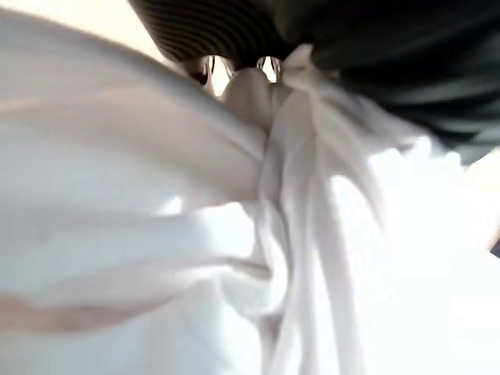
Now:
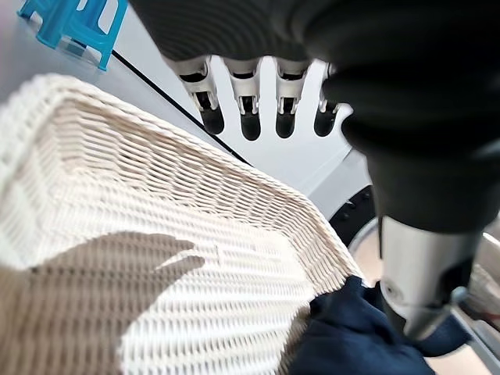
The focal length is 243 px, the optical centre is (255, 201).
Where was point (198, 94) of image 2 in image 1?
moved
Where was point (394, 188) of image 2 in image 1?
on the gripper
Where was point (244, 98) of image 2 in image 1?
moved
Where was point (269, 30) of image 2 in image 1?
on the gripper
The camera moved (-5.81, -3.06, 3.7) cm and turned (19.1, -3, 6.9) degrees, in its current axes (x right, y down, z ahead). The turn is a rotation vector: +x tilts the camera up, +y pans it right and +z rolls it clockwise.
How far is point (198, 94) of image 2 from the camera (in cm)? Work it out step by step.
Same point in image 1: it moved, so can't triangulate
Depth by eye ≈ 13.0 cm
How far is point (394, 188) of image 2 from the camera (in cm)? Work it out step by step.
Same point in image 1: it moves with the camera, so can't triangulate
Depth by eye ≈ 6.1 cm
